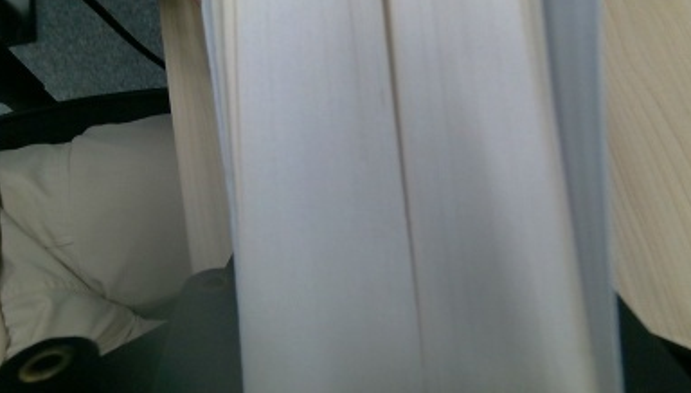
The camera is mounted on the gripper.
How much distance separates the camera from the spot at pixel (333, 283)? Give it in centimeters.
6.8 centimeters
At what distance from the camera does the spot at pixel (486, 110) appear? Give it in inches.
2.8 inches
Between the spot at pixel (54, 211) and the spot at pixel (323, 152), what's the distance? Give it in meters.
0.386 meters
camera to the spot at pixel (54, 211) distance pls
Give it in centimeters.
35.2 centimeters
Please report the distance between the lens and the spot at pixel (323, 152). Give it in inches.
2.8 inches
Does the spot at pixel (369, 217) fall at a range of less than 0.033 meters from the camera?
no
